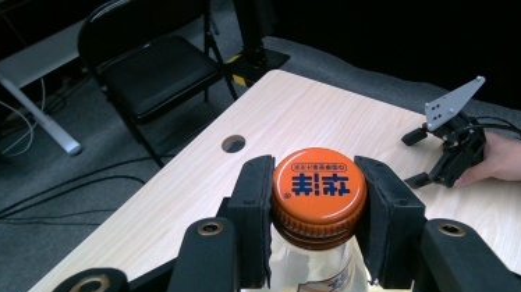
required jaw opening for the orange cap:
2.6 centimeters
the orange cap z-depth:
9.0 centimeters
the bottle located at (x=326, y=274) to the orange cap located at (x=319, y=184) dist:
3.1 centimeters
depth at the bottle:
9.8 centimeters
